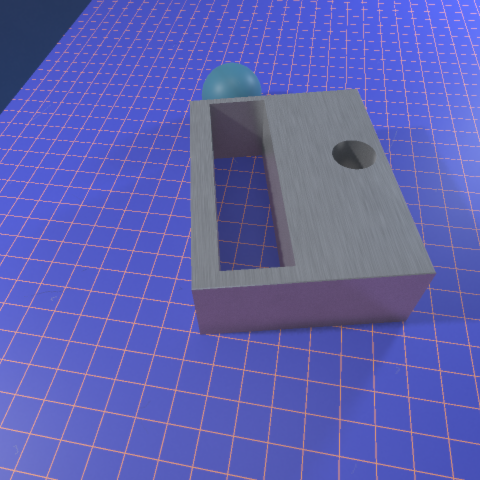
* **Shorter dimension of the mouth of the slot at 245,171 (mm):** 44
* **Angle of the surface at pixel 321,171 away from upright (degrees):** 90
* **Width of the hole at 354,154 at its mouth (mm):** 31
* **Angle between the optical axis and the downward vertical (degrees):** 38
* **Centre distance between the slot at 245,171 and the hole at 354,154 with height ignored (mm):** 78
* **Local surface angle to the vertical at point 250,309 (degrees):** 0
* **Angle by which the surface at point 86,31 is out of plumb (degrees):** 90
